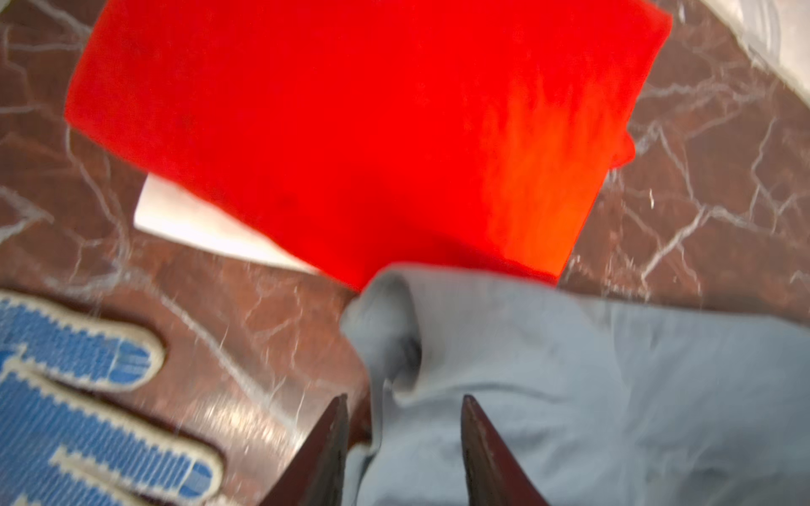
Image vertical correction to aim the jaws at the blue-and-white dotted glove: down
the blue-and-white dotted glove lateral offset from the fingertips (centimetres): left: 16.9
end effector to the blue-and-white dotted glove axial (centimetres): 2.9
